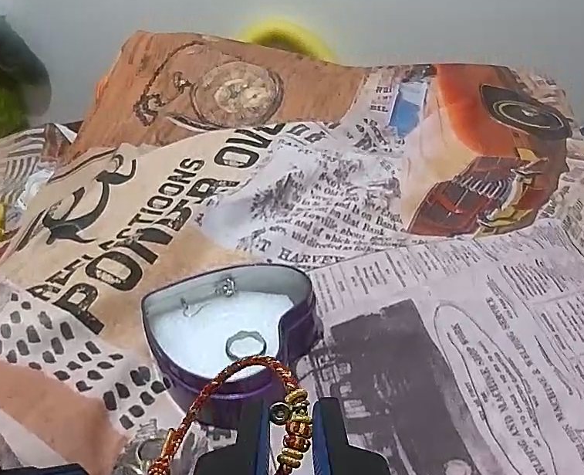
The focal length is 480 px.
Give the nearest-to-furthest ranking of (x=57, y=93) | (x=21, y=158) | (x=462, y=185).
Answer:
(x=462, y=185) < (x=21, y=158) < (x=57, y=93)

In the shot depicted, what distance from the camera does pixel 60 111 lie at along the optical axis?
1680 millimetres

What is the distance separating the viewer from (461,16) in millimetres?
1264

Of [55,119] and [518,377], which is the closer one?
[518,377]

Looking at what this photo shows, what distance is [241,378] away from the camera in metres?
0.211

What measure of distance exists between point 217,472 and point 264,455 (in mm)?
11

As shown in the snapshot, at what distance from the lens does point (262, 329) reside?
25.8 cm

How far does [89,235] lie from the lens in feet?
1.183

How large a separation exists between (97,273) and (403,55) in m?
1.318

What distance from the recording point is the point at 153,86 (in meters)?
0.686

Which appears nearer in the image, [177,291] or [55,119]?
[177,291]

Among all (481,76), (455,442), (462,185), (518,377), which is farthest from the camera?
(481,76)

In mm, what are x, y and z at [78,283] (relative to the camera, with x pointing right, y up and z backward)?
(-144, -28, -298)

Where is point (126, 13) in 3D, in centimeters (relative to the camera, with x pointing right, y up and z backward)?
(-54.5, 77.2, -142.2)

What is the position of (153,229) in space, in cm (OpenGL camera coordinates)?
(-10.0, 0.7, -33.6)

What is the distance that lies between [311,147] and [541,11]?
1211mm

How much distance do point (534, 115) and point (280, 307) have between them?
0.548 metres

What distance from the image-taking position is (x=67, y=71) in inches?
61.94

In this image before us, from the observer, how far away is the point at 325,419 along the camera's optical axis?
104 mm

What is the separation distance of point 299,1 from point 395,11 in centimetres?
28.7

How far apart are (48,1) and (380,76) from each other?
1.311 meters

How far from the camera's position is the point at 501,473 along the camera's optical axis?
0.181 metres

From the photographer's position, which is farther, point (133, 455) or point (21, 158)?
point (21, 158)
